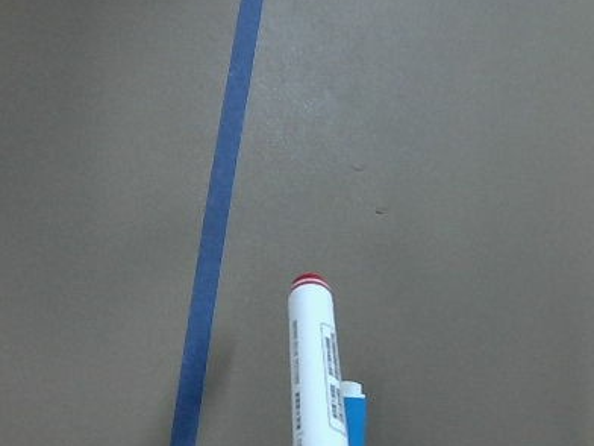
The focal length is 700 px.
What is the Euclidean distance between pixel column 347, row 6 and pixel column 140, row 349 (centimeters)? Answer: 18.2 cm.
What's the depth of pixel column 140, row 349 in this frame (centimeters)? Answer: 26.5 cm.
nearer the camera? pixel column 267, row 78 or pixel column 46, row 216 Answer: Pixel column 46, row 216.
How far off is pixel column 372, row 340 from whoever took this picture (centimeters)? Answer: 30.4 cm.
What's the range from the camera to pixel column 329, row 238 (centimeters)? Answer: 30.5 cm.
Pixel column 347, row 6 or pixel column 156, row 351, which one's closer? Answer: Pixel column 156, row 351.
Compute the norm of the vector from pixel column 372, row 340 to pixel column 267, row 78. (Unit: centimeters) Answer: 12.2 cm.
